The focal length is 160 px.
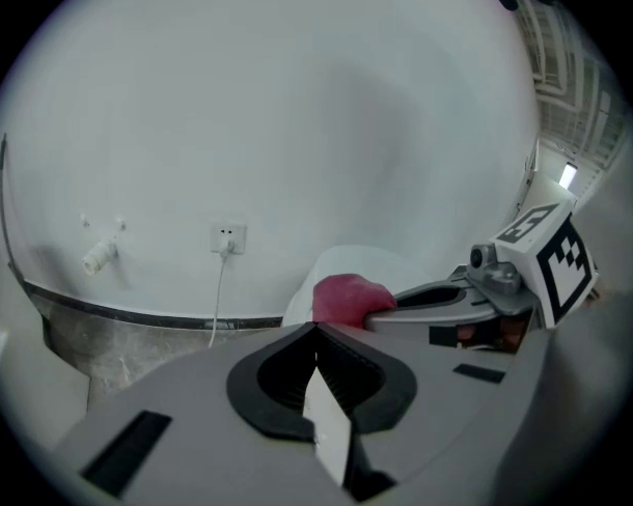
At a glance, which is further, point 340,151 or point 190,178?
point 340,151

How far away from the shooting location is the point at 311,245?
43.5cm

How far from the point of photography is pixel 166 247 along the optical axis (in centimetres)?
29.3

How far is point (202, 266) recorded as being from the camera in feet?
1.18

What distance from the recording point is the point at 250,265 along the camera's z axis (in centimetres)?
40.9

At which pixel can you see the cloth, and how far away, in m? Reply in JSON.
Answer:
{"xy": [352, 298], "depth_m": 0.132}

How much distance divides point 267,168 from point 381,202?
1.052 feet

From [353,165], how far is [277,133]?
183 millimetres

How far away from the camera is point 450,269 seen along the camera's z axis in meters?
1.04

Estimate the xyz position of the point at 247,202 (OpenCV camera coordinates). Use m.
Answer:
(-0.148, -0.108, 0.311)

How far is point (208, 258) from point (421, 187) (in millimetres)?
669

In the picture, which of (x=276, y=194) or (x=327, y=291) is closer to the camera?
(x=327, y=291)

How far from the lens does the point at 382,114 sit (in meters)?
0.27

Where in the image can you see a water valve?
(100,255)

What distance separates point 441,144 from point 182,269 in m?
0.85

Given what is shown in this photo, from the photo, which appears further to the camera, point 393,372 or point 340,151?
point 340,151

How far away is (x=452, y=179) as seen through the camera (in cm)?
46.2

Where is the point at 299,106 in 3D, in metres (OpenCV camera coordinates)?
(-0.031, -0.278, 0.228)

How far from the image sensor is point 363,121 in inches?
10.90

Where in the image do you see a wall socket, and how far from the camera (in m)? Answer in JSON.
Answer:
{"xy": [226, 236], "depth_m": 0.331}
